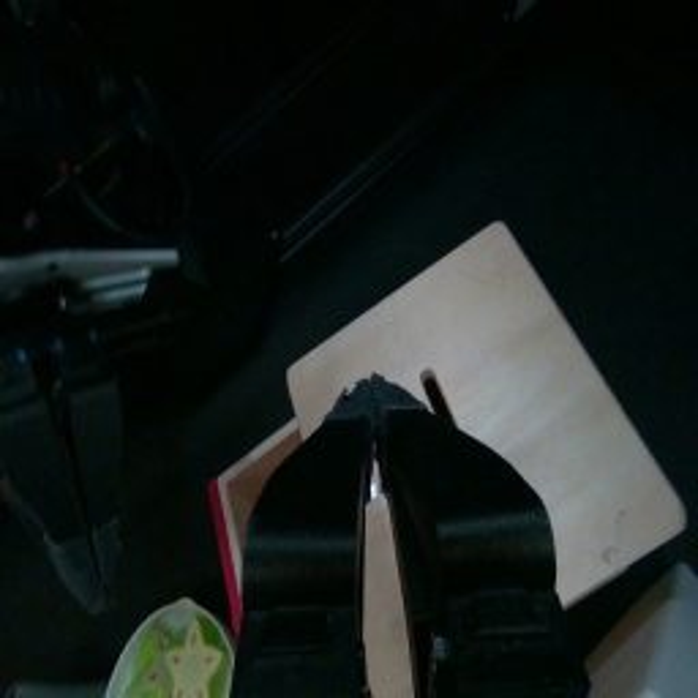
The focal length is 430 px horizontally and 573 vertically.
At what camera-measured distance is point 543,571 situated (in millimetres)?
71

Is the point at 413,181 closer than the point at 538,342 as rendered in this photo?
No

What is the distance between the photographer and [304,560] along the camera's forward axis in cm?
7.1

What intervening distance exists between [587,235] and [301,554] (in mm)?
379

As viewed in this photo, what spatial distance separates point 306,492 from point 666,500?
178 millimetres

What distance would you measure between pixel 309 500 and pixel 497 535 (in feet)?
0.108

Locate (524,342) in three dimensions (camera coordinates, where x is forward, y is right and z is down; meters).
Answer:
(0.227, 0.093, -0.007)

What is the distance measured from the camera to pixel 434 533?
7.4 centimetres

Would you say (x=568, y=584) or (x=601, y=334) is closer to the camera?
(x=568, y=584)

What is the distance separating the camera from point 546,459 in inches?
8.00

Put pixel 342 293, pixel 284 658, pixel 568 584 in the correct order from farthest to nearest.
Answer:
pixel 342 293
pixel 568 584
pixel 284 658

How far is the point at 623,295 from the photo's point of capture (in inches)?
13.36

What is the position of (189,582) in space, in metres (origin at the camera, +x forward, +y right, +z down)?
(0.383, -0.144, 0.151)

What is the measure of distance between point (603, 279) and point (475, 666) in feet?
1.154

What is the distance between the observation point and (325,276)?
44.9cm

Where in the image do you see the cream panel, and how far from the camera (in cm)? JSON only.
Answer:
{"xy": [505, 410], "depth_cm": 21.8}

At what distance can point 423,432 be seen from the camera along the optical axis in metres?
0.103

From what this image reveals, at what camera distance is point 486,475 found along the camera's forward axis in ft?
0.271
